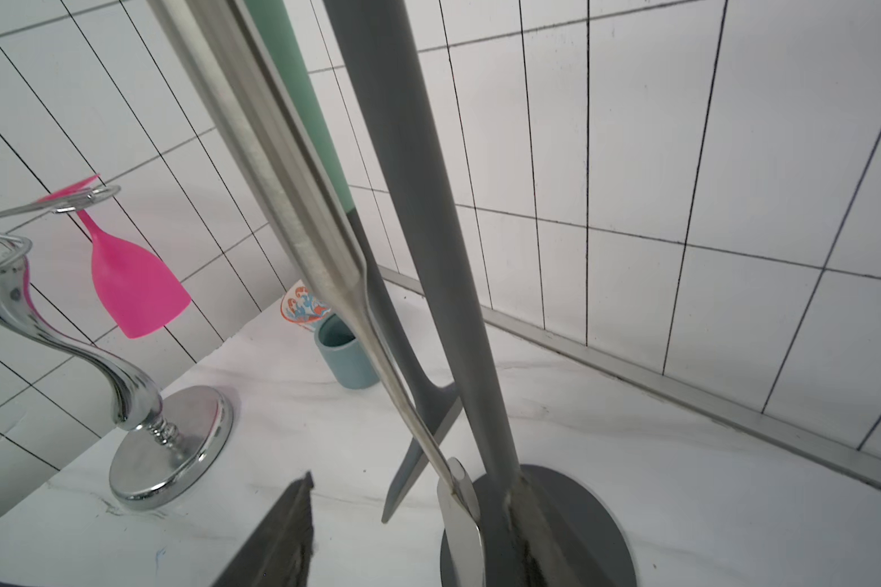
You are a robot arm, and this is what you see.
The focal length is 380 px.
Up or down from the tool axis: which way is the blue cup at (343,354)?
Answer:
down
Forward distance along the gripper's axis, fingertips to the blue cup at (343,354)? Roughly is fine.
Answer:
28 centimetres
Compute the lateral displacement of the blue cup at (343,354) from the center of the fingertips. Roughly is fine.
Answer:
left: 8 centimetres
